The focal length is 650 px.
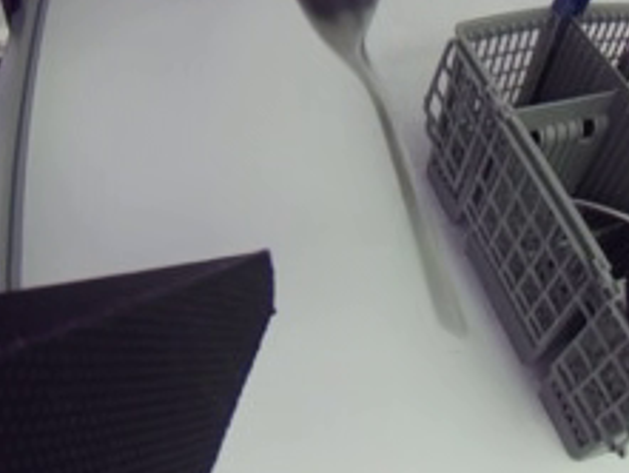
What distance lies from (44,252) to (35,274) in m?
0.016

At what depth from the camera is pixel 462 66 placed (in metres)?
0.324

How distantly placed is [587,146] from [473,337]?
124 mm

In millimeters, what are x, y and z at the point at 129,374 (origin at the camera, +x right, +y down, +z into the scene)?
(-22, 17, 74)

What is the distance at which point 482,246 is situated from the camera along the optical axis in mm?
345

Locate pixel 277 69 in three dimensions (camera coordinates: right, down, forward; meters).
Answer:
(-0.029, -0.119, 0.460)

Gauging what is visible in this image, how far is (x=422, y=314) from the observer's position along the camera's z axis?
359mm

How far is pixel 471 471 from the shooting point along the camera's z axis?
0.310 metres

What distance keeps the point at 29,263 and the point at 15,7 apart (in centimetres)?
19.3

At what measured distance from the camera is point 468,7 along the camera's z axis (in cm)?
51.4

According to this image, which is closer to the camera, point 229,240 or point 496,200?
point 496,200

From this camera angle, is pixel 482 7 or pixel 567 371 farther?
pixel 482 7

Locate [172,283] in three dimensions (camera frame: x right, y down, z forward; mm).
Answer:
(-19, 6, 83)

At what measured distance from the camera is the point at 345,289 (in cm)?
36.7

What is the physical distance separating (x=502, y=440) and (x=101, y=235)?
0.253 m

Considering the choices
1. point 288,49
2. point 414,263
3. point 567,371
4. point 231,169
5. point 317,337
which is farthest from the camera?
point 288,49

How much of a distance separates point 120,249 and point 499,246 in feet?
0.706

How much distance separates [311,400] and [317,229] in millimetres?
106

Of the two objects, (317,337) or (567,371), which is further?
(317,337)

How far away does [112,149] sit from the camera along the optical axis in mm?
414

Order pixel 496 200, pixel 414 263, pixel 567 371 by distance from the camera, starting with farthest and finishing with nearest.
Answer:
pixel 414 263 > pixel 496 200 > pixel 567 371

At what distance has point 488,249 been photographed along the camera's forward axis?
0.338m

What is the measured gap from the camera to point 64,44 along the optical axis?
1.531 feet
